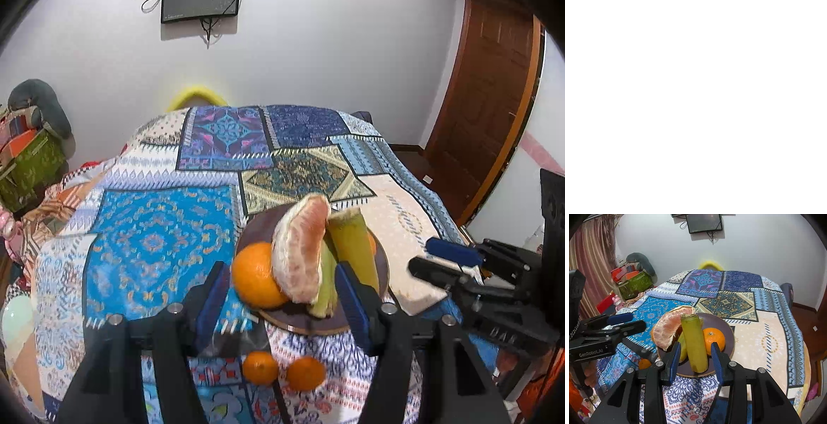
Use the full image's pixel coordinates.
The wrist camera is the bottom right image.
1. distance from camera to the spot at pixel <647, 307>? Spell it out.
three hundred ninety-one millimetres
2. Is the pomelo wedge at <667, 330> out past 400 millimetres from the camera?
no
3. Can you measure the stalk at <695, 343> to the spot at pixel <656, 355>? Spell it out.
one hundred thirty-six millimetres
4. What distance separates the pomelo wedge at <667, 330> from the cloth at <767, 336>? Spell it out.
two hundred fifty-three millimetres
